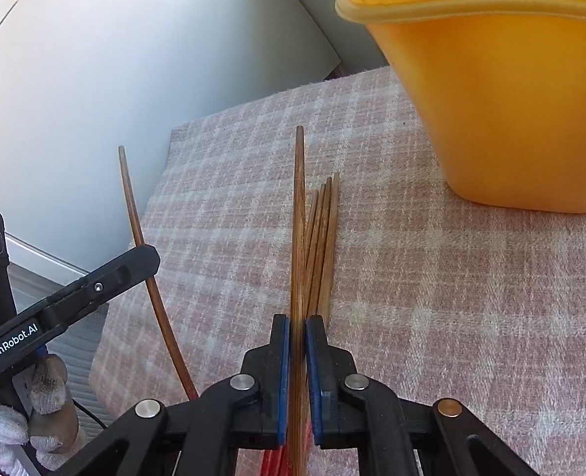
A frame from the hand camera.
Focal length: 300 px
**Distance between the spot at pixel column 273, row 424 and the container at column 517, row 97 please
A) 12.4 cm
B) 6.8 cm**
A)

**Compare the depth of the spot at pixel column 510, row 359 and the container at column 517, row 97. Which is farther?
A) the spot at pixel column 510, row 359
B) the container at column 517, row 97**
A)

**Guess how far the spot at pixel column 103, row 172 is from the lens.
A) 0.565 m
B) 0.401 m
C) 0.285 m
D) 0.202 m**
B)

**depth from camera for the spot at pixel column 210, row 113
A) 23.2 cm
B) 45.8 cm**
B)

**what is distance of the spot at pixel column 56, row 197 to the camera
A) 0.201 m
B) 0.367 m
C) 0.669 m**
B)

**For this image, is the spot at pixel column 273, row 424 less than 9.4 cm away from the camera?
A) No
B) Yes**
B)

